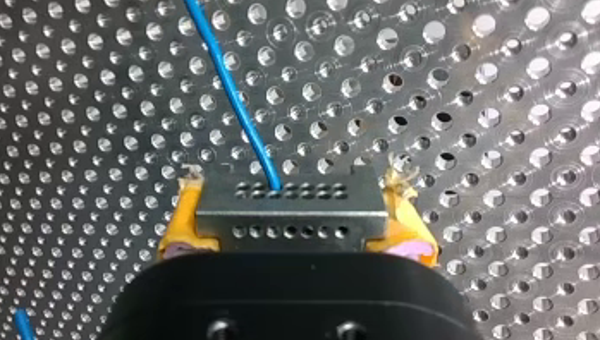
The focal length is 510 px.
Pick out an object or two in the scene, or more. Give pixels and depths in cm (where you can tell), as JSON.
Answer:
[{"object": "connector", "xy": [293, 210], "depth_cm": 11.5}, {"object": "blue cable", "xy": [227, 83]}, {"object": "worktop", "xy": [530, 129], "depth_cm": 22.6}]

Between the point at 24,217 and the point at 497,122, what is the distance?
0.329 m

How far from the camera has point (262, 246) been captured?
0.391 ft

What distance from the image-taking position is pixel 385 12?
0.734ft

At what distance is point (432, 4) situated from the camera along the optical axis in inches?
8.50

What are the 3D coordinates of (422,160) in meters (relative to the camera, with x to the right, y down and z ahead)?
(0.059, -0.005, 0.249)

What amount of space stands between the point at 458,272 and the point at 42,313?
342 mm

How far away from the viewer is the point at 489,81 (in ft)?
0.731

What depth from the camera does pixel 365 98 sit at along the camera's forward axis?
24.5 centimetres

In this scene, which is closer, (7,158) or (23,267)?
(7,158)

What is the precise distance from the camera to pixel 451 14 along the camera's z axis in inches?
8.48

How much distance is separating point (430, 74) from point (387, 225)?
131mm

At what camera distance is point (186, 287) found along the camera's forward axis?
8.2 centimetres

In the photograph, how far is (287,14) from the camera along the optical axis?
0.238 metres

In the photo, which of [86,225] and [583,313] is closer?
[583,313]

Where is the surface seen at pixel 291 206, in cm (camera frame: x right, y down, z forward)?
(-0.2, 0.8, 11.6)

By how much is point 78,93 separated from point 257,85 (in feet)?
0.386

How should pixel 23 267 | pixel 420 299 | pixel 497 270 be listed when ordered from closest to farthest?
pixel 420 299
pixel 497 270
pixel 23 267
